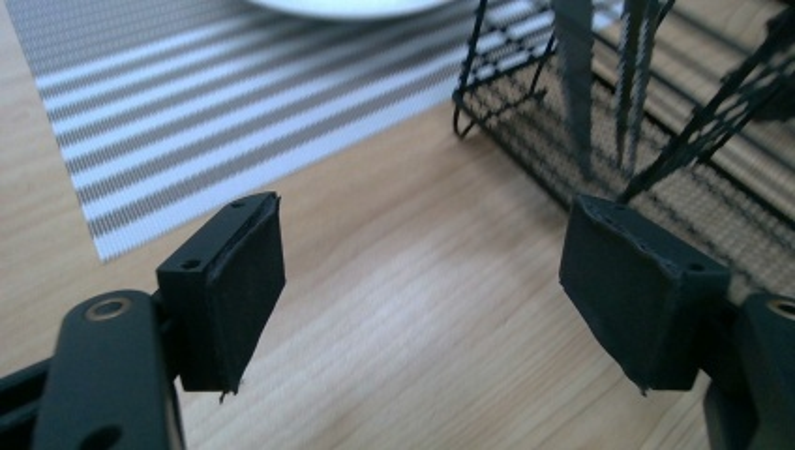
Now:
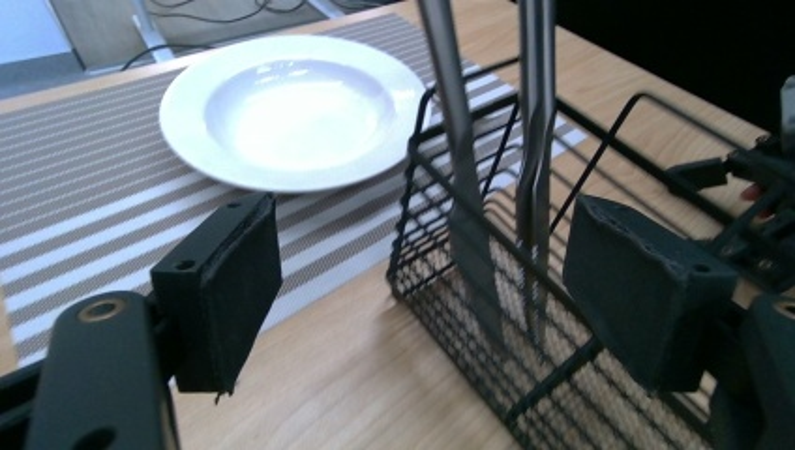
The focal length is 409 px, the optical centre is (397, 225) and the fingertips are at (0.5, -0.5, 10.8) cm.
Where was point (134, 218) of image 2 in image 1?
[172, 57]
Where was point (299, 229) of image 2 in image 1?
[349, 71]
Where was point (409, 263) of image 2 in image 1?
[477, 96]
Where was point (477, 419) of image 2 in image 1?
[551, 247]
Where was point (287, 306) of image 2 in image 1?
[337, 142]
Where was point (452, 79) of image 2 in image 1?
out of view
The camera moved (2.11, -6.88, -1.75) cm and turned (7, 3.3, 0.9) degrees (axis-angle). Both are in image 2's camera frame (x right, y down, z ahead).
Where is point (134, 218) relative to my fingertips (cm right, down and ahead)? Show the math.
Match in image 1: (172, 57)
Lens distortion: small
With the camera's turn undone = (172, 57) rotated by (-7, -3.3, -0.9) degrees = (148, 112)
Shift in y = 112 - 218 = -106 px
Pixels from centre = 112 - 225 = -113 px
Depth = (focal length · move down - pixels from centre · move ahead) / shift = (409 · (-6.88) - (-113) · (-1.75)) / (-106) = (-2813.92 - 197.75) / (-106) = -3011.67 / (-106) = 28.4 cm
Right of the camera ≈ -18.5 cm
Down from the camera ≈ -0.5 cm
Offset = (right, down, depth) - fingertips = (-18.5, -0.5, 28.4) - (0.5, -0.5, 10.8) = (-19.0, 0.0, 17.6) cm
Would closing now pinch that exact spot? no
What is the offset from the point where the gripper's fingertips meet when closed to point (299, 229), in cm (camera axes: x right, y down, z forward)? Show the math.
Match in image 1: (349, 71)
Lens distortion: small
With the camera's turn undone = (349, 71) rotated by (-7, -3.3, -0.9) degrees = (325, 126)
Shift in y = 126 - 229 = -103 px
Pixels from centre = 126 - 225 = -99 px
Depth = (focal length · move down - pixels from centre · move ahead) / shift = (409 · (-6.88) - (-99) · (-1.75)) / (-103) = (-2813.92 - 173.25) / (-103) = -2987.17 / (-103) = 29.0 cm
Right of the camera = (x - centre x) · depth / focal length = (299 - 397) · 29.0 / 409 = -6.9 cm
Down from the camera = (y - centre y) · depth / focal length = (229 - 225) · 29.0 / 409 = 0.3 cm
Offset = (right, down, depth) - fingertips = (-6.9, 0.3, 29.0) - (0.5, -0.5, 10.8) = (-7.4, 0.8, 18.2) cm
Would closing now pinch that exact spot? no
